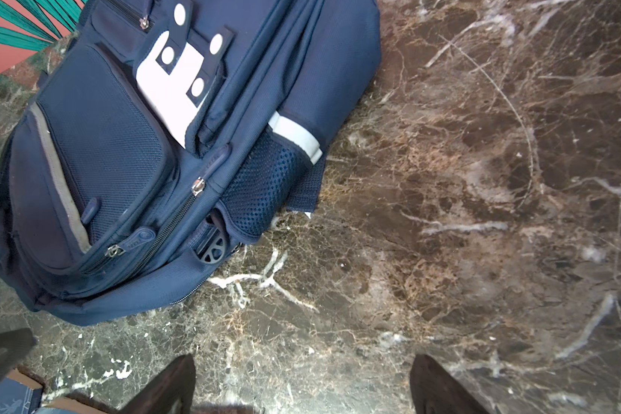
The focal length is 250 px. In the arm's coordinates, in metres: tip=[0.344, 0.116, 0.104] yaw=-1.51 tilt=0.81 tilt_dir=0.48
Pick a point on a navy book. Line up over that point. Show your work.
Navy book: pixel (6, 404)
Where the gripper would land: (348, 333)
Error right in the picture: about -0.390 m
Error up in the picture: about -0.087 m
Picture right, in the arm's axes = (cos(yaw), sin(yaw)) = (cos(-1.51), sin(-1.51)) = (0.061, -0.998)
Picture up, in the arm's axes = (-sin(yaw), cos(yaw)) = (0.998, 0.061)
Move = error right * picture right + error up * picture up = -0.390 * (0.061, -0.998) + (-0.087) * (0.998, 0.061) = (-0.111, 0.384) m
Goal = tip + move = (0.344, 0.116) + (-0.111, 0.384) = (0.233, 0.500) m
Distance to move = sqrt((-0.111)^2 + 0.384^2) = 0.400 m
Lined up before the move (within 0.02 m)? 0.400 >= 0.02, so no
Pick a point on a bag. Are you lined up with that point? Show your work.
Bag: pixel (181, 121)
Where the gripper would land: (348, 333)
Error right in the picture: about -0.117 m
Error up in the picture: about 0.152 m
Picture right, in the arm's axes = (cos(yaw), sin(yaw)) = (cos(-1.51), sin(-1.51)) = (0.061, -0.998)
Picture up, in the arm's axes = (-sin(yaw), cos(yaw)) = (0.998, 0.061)
Move = error right * picture right + error up * picture up = -0.117 * (0.061, -0.998) + 0.152 * (0.998, 0.061) = (0.145, 0.126) m
Goal = tip + move = (0.344, 0.116) + (0.145, 0.126) = (0.489, 0.242) m
Distance to move = sqrt(0.145^2 + 0.126^2) = 0.192 m
Lined up (within 0.02 m)? 0.192 >= 0.02, so no
